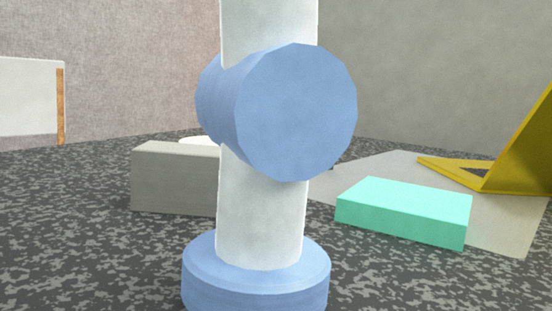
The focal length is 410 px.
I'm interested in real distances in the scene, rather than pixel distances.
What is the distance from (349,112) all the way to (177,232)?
0.753 feet

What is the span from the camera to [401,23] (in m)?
1.106

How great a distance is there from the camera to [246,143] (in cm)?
22.3

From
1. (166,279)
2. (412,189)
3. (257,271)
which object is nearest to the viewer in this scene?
(257,271)

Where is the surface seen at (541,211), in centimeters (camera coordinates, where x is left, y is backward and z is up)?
(-37.4, -57.6, -7.9)

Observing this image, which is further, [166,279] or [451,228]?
[451,228]

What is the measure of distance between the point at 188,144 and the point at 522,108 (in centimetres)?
88.7

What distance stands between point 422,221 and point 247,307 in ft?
0.804

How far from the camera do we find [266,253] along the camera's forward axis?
0.852ft

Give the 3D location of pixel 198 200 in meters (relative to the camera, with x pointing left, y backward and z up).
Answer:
(0.083, -0.439, -0.048)

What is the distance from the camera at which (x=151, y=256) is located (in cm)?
34.4

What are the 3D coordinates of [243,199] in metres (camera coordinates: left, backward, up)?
(0.020, -0.255, -0.027)

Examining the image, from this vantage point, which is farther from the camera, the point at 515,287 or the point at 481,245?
the point at 481,245

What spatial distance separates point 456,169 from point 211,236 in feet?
1.976

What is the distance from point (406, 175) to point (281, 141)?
21.89 inches

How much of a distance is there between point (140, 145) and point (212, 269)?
0.235 meters

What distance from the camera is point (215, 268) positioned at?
0.852ft

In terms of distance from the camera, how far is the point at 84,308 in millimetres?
265

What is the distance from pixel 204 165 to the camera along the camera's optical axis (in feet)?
1.417

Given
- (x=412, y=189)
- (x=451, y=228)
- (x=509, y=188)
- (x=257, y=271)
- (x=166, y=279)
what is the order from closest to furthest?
1. (x=257, y=271)
2. (x=166, y=279)
3. (x=451, y=228)
4. (x=412, y=189)
5. (x=509, y=188)

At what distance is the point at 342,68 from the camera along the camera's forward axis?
23.9cm

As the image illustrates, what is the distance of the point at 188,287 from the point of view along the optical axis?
263 mm

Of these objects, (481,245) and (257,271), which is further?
(481,245)
